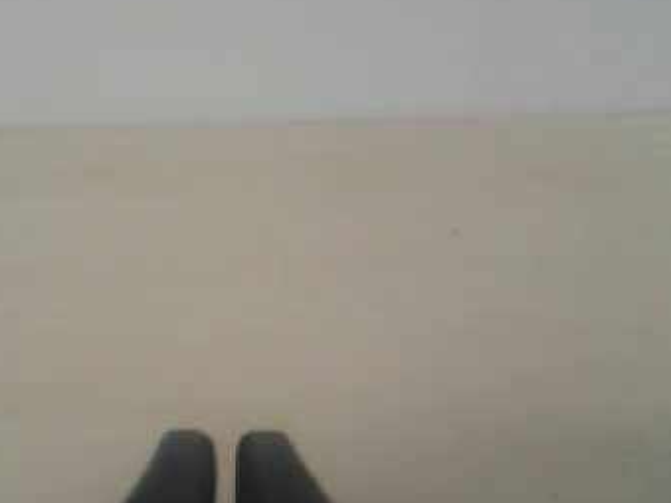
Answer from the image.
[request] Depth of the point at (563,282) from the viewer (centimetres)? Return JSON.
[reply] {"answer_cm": 50.0}
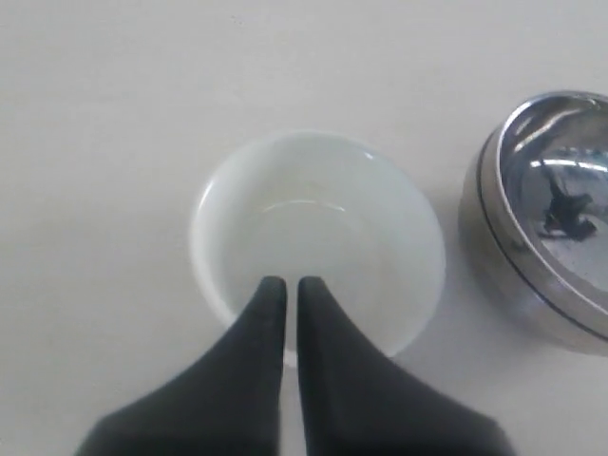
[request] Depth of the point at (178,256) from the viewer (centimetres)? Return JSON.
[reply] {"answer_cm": 27.3}
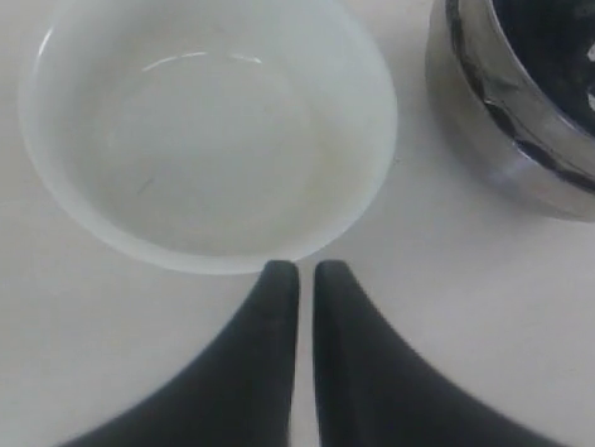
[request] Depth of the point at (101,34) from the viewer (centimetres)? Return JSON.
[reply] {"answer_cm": 22.4}
